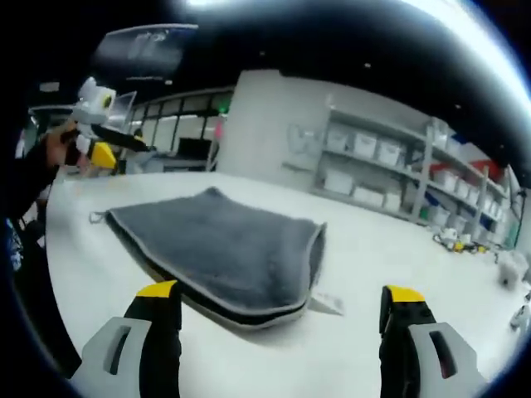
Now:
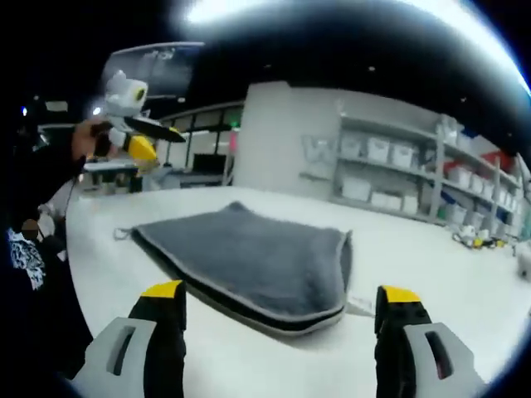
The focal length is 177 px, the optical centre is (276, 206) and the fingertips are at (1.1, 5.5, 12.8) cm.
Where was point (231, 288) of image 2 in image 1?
[190, 276]
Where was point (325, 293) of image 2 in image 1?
[287, 286]
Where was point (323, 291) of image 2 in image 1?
[285, 284]
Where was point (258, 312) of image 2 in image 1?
[215, 302]
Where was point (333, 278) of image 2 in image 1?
[299, 271]
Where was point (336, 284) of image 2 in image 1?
[301, 278]
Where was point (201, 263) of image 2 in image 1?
[165, 248]
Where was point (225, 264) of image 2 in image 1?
[190, 250]
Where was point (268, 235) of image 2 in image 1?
[240, 222]
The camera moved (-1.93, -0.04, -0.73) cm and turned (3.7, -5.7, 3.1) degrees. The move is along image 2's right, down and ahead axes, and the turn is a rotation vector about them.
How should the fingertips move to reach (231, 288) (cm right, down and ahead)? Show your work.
Same point in image 1: (190, 276)
Lens distortion: too large to triangulate
Estimated depth ≈ 15.8 cm
Right of the camera ≈ -4.6 cm
Down from the camera ≈ 8.2 cm
Offset = (right, down, depth) - fingertips = (-4.6, 8.2, 15.8) - (1.1, 5.5, 12.8) = (-5.7, 2.7, 3.0) cm
Between the fingers? no
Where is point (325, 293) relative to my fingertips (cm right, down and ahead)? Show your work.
Same point in image 1: (287, 286)
Lens distortion: too large to triangulate
Estimated depth ≈ 16.5 cm
Right of the camera ≈ 5.1 cm
Down from the camera ≈ 9.2 cm
Offset = (right, down, depth) - fingertips = (5.1, 9.2, 16.5) - (1.1, 5.5, 12.8) = (4.0, 3.7, 3.7) cm
Between the fingers? no
